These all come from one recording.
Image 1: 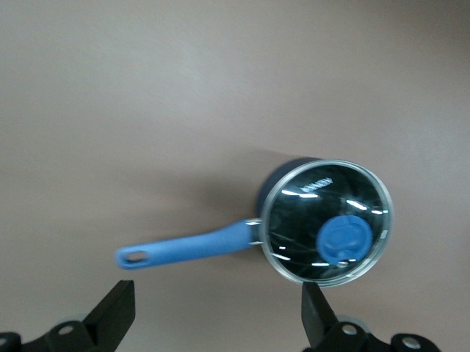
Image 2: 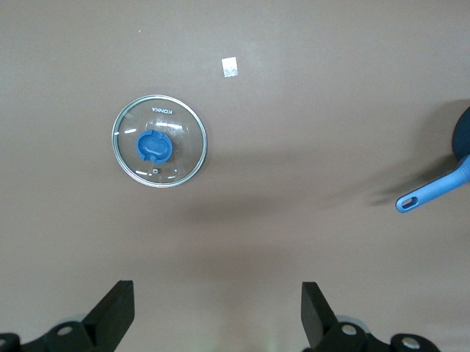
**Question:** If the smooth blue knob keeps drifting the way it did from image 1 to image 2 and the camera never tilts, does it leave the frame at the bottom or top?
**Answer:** top

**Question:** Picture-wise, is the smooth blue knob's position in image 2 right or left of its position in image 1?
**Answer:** left

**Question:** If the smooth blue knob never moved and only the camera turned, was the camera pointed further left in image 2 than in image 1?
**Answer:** no

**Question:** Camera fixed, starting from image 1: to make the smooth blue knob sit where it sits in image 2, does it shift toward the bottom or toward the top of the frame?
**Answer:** toward the top

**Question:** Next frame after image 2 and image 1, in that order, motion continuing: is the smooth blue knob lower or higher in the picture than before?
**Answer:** lower

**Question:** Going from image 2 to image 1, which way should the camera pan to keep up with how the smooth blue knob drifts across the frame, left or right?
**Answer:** right

